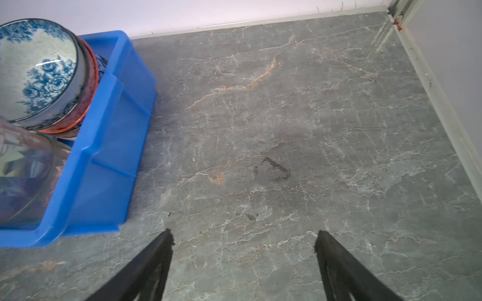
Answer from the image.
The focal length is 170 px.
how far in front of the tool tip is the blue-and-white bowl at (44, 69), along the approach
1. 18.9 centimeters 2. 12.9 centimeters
2.
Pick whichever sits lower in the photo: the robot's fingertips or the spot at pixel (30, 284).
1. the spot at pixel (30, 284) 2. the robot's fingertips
1.
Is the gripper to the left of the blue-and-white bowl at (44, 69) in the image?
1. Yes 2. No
2.
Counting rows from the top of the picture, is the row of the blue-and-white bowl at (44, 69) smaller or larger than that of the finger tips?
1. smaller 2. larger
1.
